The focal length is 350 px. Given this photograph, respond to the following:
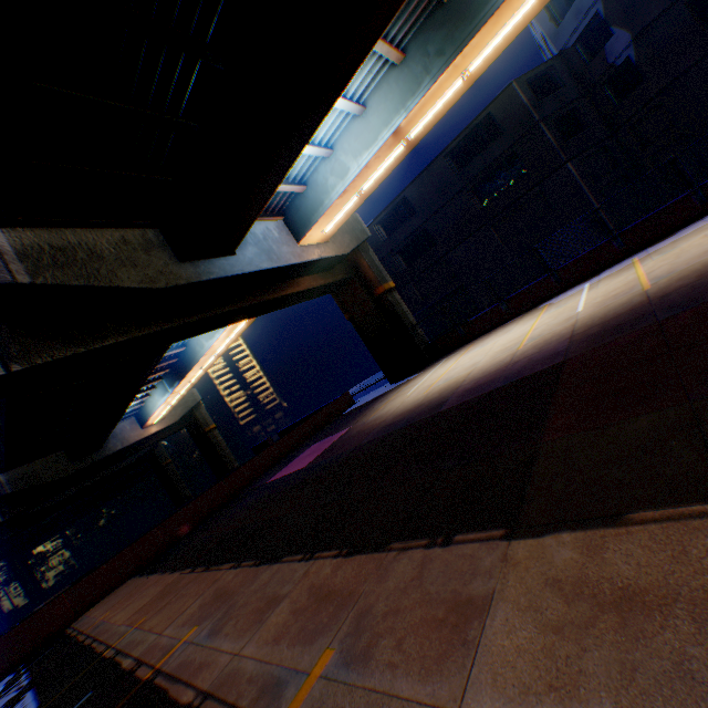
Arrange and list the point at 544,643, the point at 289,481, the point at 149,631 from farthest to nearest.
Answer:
the point at 289,481
the point at 149,631
the point at 544,643

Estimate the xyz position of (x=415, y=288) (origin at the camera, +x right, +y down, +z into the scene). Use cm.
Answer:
(519, -557, 2995)

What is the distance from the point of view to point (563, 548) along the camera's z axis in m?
2.67

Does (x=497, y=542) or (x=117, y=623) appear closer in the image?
(x=497, y=542)

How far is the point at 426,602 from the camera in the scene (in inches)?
118

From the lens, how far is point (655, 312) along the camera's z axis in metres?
6.11

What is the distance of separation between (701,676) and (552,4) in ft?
104

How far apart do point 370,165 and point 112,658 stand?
14.2 m

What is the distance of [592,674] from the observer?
1.83m

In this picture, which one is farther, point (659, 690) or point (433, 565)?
point (433, 565)

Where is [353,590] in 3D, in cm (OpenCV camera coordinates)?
(-1, 252, 378)

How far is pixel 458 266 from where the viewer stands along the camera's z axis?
2706cm

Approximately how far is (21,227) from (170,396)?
20.3 m

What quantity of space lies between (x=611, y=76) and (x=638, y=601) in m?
28.5

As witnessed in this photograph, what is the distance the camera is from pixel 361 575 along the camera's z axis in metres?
3.95

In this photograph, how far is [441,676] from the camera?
90.6 inches

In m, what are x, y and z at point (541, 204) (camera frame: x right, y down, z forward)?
(12.22, -9.77, 23.08)

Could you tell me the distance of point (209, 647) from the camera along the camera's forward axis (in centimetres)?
448

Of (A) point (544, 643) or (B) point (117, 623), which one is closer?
(A) point (544, 643)

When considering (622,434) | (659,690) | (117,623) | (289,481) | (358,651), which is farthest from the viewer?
(289,481)

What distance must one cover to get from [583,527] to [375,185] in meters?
13.9

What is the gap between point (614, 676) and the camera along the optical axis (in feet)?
5.80

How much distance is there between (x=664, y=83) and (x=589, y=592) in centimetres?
2668
